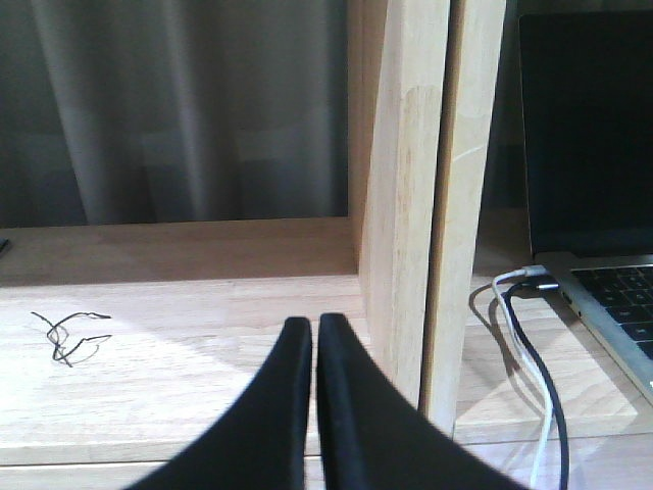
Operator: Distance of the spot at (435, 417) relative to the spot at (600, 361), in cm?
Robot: 13.2 cm
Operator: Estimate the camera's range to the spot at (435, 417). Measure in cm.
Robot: 30.1 cm
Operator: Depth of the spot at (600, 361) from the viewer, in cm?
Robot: 34.5 cm
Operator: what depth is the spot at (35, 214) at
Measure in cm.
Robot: 63.1 cm
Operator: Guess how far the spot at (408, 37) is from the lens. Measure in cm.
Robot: 20.5 cm
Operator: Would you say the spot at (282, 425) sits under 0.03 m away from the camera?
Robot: no
